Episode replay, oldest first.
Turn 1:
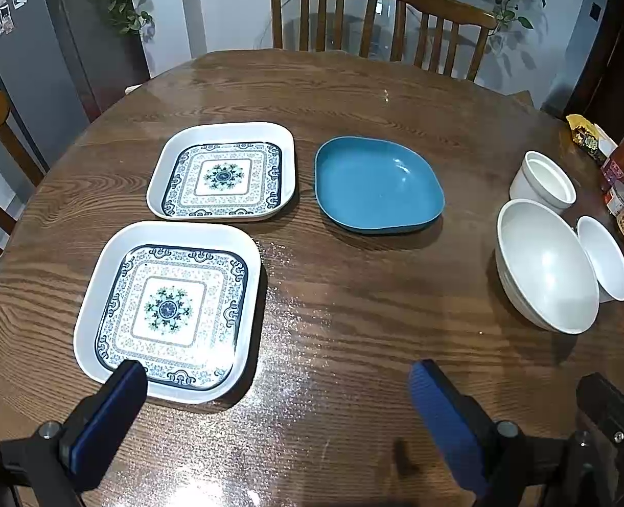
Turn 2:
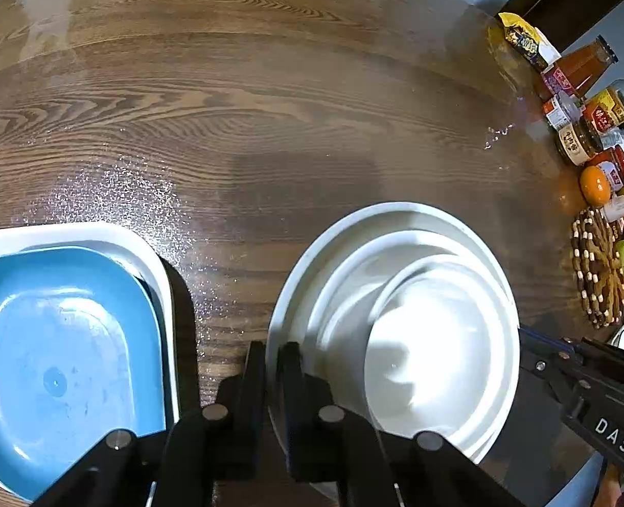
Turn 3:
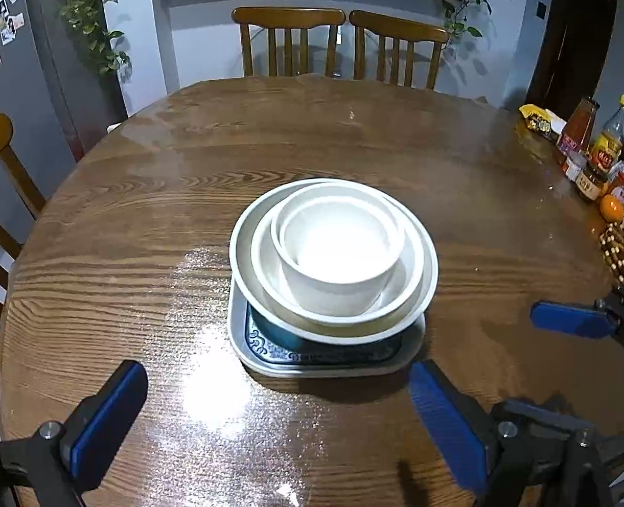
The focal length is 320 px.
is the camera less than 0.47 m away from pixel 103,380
Yes
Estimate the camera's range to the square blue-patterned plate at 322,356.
0.218 m
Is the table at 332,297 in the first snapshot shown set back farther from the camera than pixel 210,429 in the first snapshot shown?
Yes
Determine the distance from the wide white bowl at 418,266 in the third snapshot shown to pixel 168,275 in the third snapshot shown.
0.212 m
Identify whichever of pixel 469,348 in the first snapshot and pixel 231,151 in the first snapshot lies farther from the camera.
Pixel 231,151 in the first snapshot
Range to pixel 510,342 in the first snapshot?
0.240 m
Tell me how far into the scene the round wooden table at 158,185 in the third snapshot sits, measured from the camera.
0.351 m
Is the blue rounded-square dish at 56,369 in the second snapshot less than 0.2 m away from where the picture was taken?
Yes
